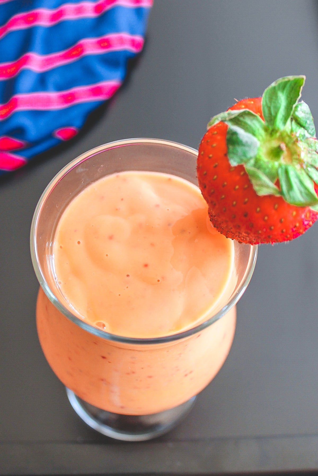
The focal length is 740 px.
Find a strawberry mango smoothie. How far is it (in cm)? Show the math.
Location: (137, 293)
Edges: (130, 413), (145, 173)
Size in the image = sqrt((145 - 130)**2 + (413 - 173)**2) = 240 px
True size ~ 9.0 cm
Depth = focal length * true size / size in the image = 740 * 9.0 / 240 = 27.8 cm
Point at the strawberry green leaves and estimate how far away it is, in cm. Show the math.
Location: (242, 122)
Edges: (214, 115), (266, 128)
Size in the image = sqrt((266 - 214)**2 + (128 - 115)**2) = 54 px
True size ~ 1.7 cm
Depth = focal length * true size / size in the image = 740 * 1.7 / 54 = 23.3 cm
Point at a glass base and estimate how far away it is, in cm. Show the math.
Location: (129, 421)
Edges: (78, 414), (181, 419)
Size in the image = sqrt((181 - 78)**2 + (419 - 414)**2) = 103 px
True size ~ 4.7 cm
Depth = focal length * true size / size in the image = 740 * 4.7 / 103 = 33.8 cm
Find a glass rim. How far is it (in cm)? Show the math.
Location: (89, 326)
Edges: (53, 177), (198, 332)
Size in the image = sqrt((198 - 53)**2 + (332 - 177)**2) = 212 px
True size ~ 7.4 cm
Depth = focal length * true size / size in the image = 740 * 7.4 / 212 = 25.8 cm
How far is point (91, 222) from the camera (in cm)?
28.7
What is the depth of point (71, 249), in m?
0.28
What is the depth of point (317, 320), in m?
0.35
